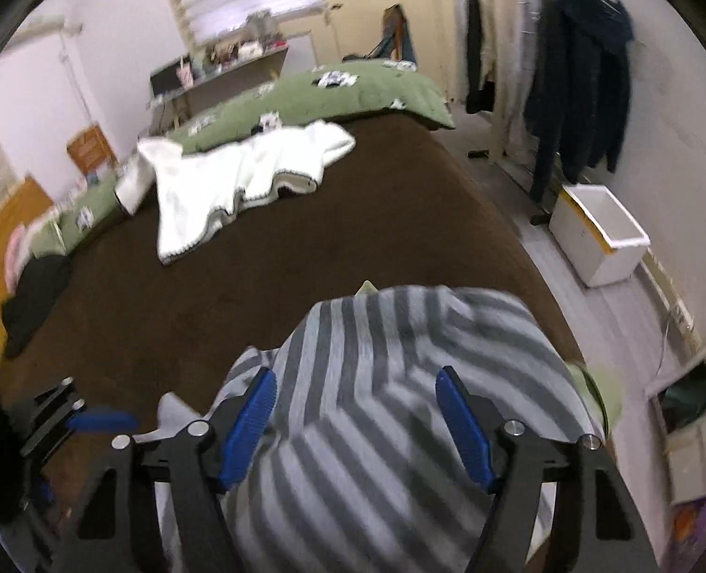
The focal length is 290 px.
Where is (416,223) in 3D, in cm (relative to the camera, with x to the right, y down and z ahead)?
(9.0, -9.0, 40.0)

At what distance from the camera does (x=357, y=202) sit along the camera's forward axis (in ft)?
1.52

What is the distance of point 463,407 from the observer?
0.09 metres

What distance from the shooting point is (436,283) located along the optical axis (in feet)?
1.08

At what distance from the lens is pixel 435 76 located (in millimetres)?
1781

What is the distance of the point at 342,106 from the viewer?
65.8 cm

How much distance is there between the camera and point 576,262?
0.80 meters

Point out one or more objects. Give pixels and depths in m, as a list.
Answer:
- green panda-print quilt [356,95]: 0.651 m
- white garment [234,186]: 0.525 m

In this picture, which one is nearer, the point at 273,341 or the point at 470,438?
the point at 470,438

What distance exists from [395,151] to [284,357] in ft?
1.66

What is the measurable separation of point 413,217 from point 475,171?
1.10m

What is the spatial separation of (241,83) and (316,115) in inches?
61.42

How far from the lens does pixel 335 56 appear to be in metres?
1.62

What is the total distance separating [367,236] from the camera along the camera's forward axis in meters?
0.41

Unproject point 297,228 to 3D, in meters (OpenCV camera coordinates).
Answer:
(-0.091, -0.096, 0.461)

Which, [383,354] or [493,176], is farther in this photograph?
[493,176]

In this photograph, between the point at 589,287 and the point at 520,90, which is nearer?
the point at 520,90

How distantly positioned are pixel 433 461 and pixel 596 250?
0.94 metres
